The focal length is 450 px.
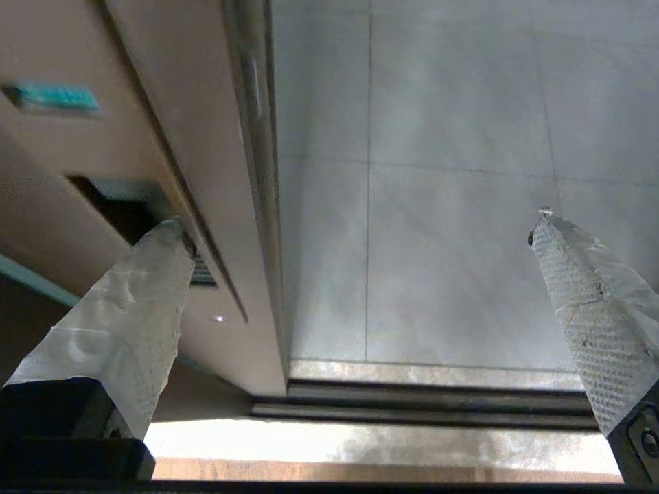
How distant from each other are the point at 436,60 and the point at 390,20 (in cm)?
21.2

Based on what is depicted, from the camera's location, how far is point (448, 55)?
1485 mm

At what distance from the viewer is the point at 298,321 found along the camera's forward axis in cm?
117.6

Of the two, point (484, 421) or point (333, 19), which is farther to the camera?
point (333, 19)

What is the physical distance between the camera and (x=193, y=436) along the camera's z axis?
105.9 cm

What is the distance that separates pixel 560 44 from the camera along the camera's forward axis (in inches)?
60.68

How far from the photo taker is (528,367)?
1.163m

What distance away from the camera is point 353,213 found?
1.283 metres

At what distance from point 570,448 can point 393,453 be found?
426 millimetres

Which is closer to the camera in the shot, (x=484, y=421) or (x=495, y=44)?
(x=484, y=421)

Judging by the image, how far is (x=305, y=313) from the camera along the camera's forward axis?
1.184 metres

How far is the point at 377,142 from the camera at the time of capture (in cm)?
136.1

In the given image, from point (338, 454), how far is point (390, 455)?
125 mm

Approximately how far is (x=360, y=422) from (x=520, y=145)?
0.967 meters

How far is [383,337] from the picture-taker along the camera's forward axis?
3.866 feet

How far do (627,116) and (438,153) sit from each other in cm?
66.6

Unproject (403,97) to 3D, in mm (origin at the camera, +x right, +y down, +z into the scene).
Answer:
(235, -473, 1418)

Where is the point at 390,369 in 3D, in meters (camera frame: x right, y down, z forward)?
(0.158, 0.318, 1.151)

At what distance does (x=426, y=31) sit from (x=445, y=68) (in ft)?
0.505

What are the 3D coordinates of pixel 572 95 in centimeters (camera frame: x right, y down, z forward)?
(80.3, -50.1, 147.6)
